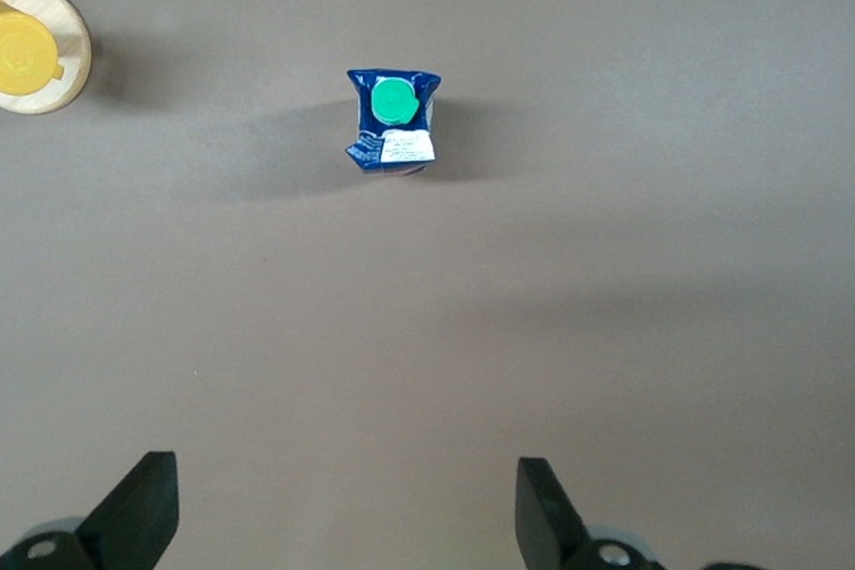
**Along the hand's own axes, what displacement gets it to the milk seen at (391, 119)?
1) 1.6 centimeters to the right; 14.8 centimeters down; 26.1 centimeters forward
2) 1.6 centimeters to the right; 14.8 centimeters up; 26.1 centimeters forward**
2)

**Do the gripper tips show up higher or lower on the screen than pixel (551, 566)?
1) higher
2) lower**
1)

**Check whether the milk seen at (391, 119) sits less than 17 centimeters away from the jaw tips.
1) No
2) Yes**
1)

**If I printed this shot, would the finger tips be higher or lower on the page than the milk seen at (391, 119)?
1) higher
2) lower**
2)

